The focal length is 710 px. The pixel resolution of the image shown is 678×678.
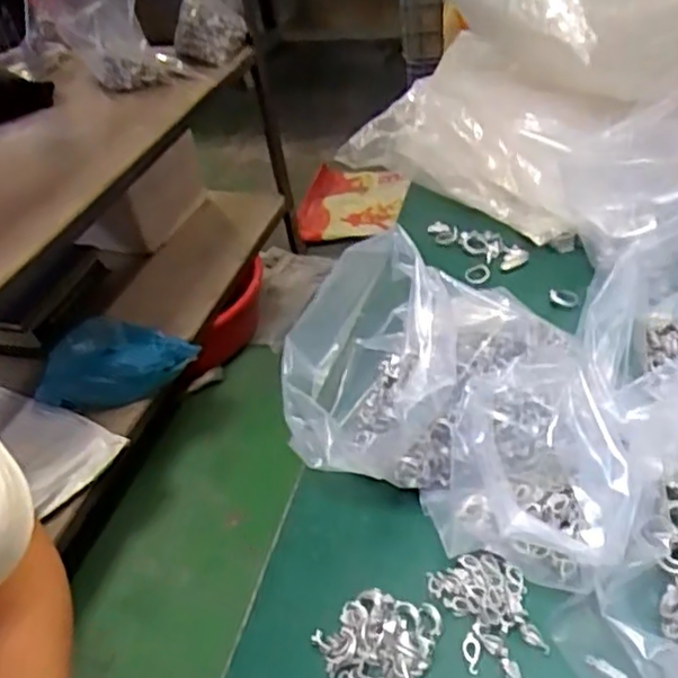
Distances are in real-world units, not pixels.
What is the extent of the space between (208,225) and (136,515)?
752mm

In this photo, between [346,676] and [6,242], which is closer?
[346,676]

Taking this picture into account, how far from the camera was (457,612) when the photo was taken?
377mm

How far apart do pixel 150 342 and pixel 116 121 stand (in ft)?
1.587

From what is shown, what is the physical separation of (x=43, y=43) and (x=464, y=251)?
1.595 m

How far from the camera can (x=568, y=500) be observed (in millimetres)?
409

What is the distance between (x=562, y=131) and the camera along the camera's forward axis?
2.233ft

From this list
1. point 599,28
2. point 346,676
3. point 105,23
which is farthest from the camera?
point 105,23

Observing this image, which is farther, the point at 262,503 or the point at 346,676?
the point at 262,503

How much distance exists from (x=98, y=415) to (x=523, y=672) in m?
1.073

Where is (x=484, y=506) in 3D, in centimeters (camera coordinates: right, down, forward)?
(8.6, 9.9, 42.0)

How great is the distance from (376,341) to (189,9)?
1405mm

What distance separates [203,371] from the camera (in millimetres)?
1621

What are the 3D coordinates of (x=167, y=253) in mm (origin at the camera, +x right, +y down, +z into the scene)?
(-432, -214, 1789)

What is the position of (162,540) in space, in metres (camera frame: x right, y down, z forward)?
(-0.341, 0.389, 1.377)

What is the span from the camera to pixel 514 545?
1.314ft

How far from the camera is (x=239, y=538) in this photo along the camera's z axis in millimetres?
1356

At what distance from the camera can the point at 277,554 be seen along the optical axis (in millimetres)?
423

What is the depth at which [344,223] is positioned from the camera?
2.100m

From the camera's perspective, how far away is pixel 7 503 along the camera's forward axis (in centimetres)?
29.6

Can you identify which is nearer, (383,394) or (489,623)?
(489,623)

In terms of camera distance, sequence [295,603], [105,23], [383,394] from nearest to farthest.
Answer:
[295,603] < [383,394] < [105,23]

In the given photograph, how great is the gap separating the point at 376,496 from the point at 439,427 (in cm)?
5.9
